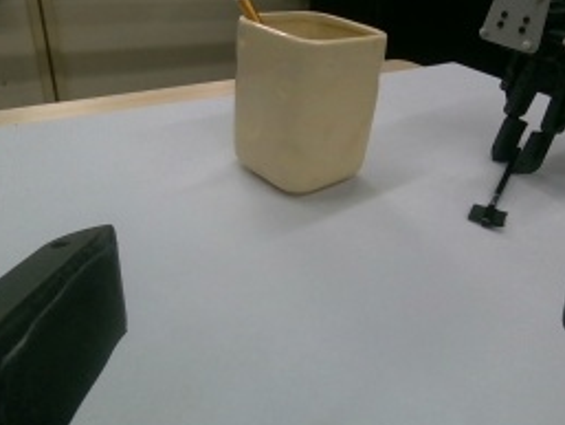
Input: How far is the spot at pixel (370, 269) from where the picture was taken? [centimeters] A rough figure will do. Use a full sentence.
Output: The distance from the camera to the spot at pixel (370, 269) is 28 cm.
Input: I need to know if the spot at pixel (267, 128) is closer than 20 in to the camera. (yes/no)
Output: yes
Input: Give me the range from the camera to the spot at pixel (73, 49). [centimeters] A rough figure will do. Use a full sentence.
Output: The range from the camera to the spot at pixel (73, 49) is 141 cm.
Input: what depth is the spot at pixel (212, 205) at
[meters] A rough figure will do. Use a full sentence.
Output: From where the picture was taken, the spot at pixel (212, 205) is about 0.33 m away.
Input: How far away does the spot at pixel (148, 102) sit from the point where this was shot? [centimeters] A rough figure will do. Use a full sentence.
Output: The range from the camera to the spot at pixel (148, 102) is 53 cm.
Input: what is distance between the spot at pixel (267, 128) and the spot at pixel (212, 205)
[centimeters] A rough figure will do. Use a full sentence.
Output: As the crow flies, the spot at pixel (267, 128) to the spot at pixel (212, 205) is 6 cm.
